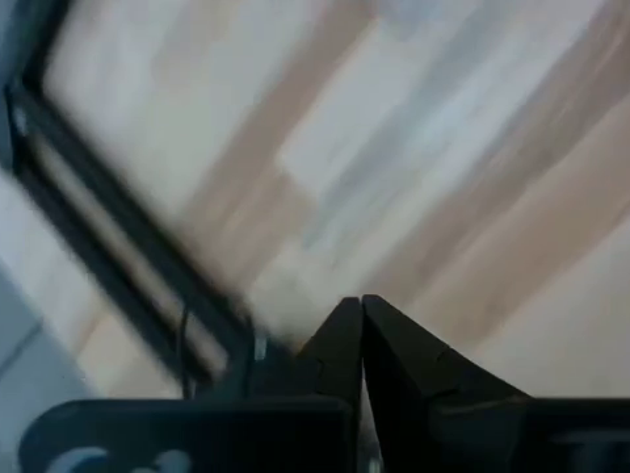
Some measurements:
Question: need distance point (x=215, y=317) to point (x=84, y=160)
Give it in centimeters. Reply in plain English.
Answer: That's roughly 17.1 centimetres.

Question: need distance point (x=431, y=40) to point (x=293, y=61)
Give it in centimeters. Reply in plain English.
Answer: That's roughly 8.8 centimetres.

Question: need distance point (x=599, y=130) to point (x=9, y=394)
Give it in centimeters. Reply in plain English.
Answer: That's roughly 256.9 centimetres.

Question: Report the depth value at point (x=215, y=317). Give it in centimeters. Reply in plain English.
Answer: Maybe 31.0 centimetres.

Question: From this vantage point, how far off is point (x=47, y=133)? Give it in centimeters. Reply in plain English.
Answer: 36.0 centimetres.

